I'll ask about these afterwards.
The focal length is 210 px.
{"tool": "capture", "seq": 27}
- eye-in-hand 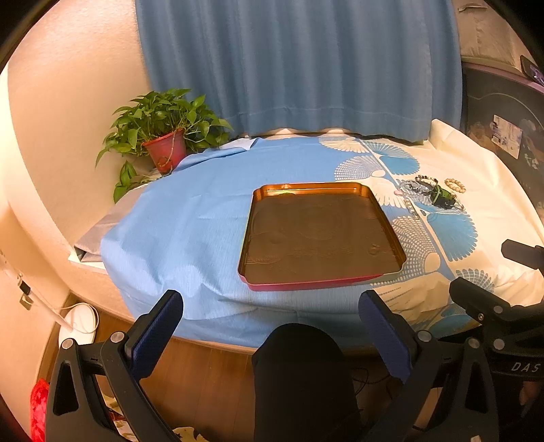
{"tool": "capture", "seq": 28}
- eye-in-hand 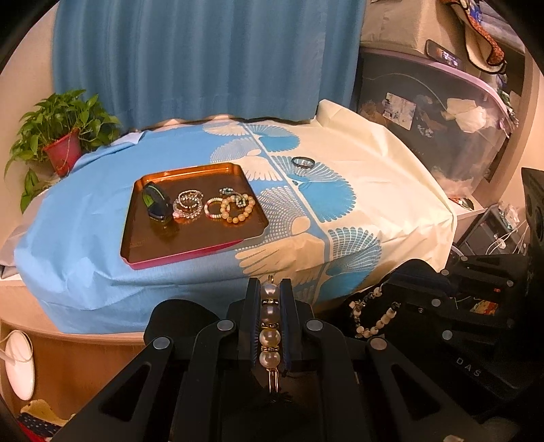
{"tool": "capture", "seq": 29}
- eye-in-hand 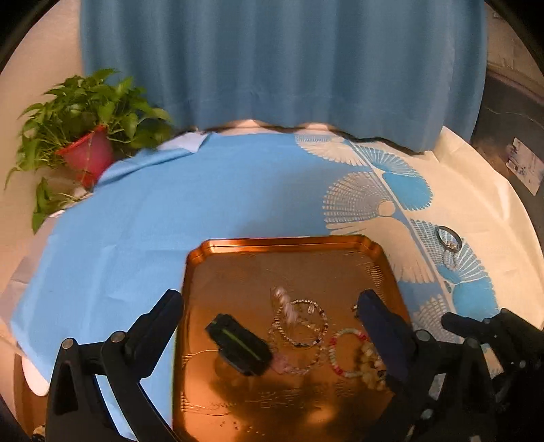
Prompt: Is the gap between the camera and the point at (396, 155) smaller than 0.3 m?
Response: no

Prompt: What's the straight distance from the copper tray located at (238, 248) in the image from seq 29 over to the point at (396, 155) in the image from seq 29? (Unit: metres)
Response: 0.505

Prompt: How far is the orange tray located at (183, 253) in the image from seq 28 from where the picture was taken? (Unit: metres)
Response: 0.276

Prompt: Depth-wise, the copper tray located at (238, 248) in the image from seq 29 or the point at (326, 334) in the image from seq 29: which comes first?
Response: point at (326, 334) in the image from seq 29

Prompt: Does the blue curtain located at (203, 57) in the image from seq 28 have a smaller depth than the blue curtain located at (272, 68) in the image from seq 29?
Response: no

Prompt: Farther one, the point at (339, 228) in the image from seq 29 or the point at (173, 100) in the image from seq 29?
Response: point at (173, 100) in the image from seq 29

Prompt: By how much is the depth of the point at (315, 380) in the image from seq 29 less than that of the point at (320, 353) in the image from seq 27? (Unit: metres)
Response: 0.065

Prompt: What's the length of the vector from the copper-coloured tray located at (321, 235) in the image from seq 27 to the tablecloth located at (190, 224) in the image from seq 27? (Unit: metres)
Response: 0.251

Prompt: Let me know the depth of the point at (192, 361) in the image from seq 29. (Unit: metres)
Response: 0.168

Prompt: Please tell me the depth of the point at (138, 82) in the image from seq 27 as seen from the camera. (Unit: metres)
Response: 0.533

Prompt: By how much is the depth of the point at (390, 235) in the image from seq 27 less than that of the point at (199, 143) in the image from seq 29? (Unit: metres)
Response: 0.163

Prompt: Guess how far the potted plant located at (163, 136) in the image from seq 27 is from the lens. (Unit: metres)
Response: 0.527

